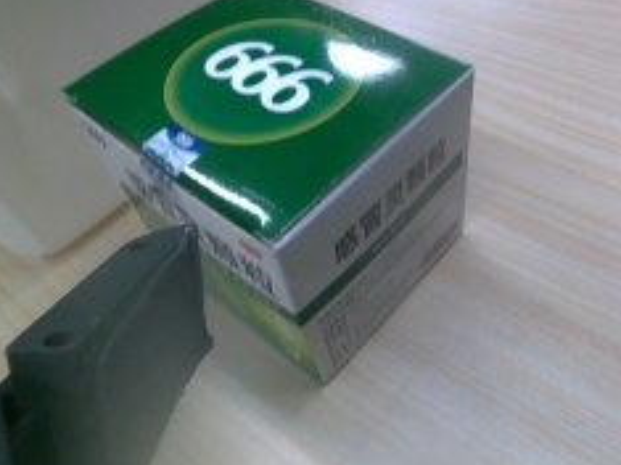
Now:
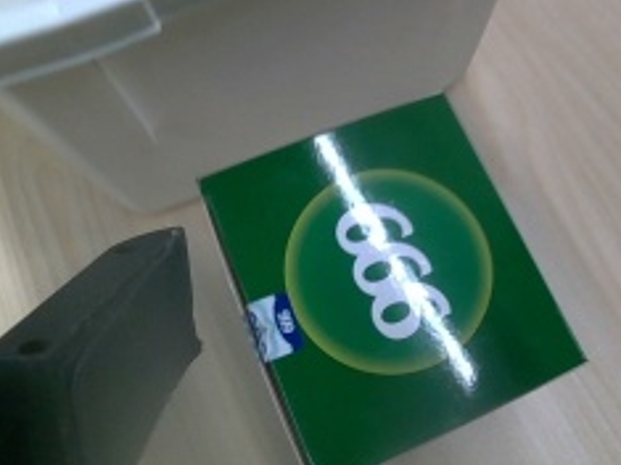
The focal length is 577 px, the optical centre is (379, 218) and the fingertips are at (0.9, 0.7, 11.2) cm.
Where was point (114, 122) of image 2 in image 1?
out of view
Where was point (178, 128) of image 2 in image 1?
[41, 96]
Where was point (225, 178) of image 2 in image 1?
[89, 78]
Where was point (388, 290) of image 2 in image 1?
[271, 85]
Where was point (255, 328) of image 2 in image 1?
[155, 158]
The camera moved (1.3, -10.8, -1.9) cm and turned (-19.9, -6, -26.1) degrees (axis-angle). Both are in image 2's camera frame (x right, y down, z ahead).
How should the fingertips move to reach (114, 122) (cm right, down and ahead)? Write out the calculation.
Match in image 1: out of view, so can't triangulate
Estimated depth ≈ 15.5 cm
Right of the camera = (x - centre x) · depth / focal length = (114 - 379) · 15.5 / 577 = -7.1 cm
Down from the camera = (y - centre y) · depth / focal length = (122 - 218) · 15.5 / 577 = -2.6 cm
Offset = (right, down, depth) - fingertips = (-7.1, -2.6, 15.5) - (0.9, 0.7, 11.2) = (-8.0, -3.3, 4.3) cm
Between the fingers? no
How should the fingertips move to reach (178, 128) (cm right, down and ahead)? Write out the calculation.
Match in image 1: (41, 96)
Lens distortion: small
With the camera's turn undone = (41, 96) rotated by (19.9, 6, 26.1) degrees = (207, -273)
Shift in y = -273 - 128 = -401 px
Pixels from centre = -273 - 218 = -491 px
Depth = (focal length · move down - pixels from centre · move ahead) / shift = (577 · (-10.8) - (-491) · (-1.9)) / (-401) = (-6231.6 - 932.9) / (-401) = -7164.5 / (-401) = 17.9 cm
Right of the camera = (x - centre x) · depth / focal length = (178 - 379) · 17.9 / 577 = -6.2 cm
Down from the camera = (y - centre y) · depth / focal length = (128 - 218) · 17.9 / 577 = -2.8 cm
Offset = (right, down, depth) - fingertips = (-6.2, -2.8, 17.9) - (0.9, 0.7, 11.2) = (-7.1, -3.5, 6.7) cm
Between the fingers? no
